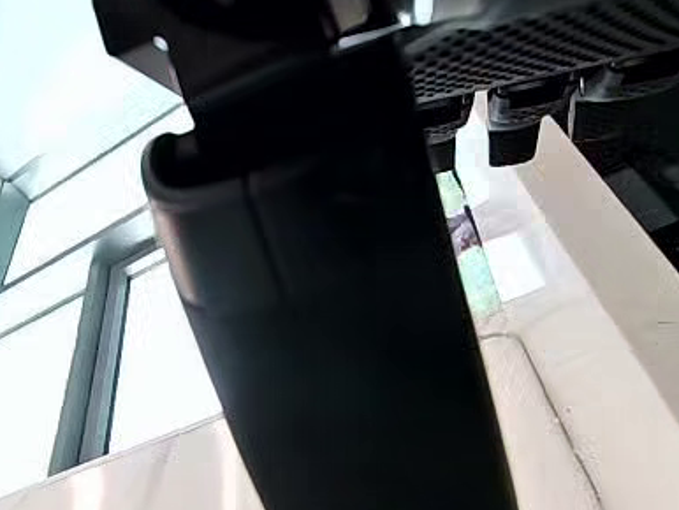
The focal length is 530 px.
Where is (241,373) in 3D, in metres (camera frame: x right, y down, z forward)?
(-0.010, 0.013, 0.054)

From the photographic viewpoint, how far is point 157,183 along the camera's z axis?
0.053 m

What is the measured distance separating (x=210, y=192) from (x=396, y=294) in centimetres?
2.0

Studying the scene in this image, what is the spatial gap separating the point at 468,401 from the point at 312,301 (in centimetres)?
1.8

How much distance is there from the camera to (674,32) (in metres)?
0.066

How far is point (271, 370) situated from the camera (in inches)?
2.12

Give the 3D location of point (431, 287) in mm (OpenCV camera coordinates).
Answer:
(8, 3, 50)

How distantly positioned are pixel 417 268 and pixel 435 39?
0.092 feet

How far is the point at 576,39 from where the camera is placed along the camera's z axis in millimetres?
66

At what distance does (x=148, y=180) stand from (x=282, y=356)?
0.074ft

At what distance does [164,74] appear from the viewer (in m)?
0.061

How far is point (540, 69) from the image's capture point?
0.074 meters

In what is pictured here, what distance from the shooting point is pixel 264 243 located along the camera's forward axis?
5.1 centimetres

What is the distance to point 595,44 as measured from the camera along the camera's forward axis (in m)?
0.068

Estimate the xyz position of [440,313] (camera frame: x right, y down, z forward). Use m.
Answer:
(0.009, 0.006, 0.050)

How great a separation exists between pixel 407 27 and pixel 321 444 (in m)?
0.045

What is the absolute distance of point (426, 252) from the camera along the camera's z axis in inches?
1.97
